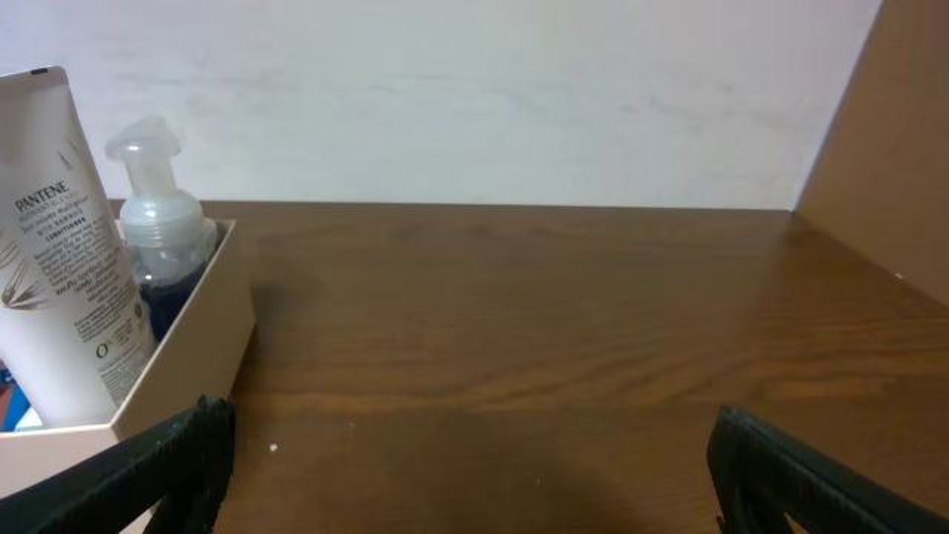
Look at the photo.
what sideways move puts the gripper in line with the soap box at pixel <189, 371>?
0.150m left to line up with the soap box at pixel <189, 371>.

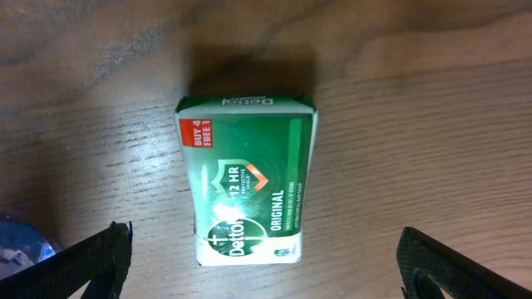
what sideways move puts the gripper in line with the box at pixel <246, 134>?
0.006m left to line up with the box at pixel <246, 134>.

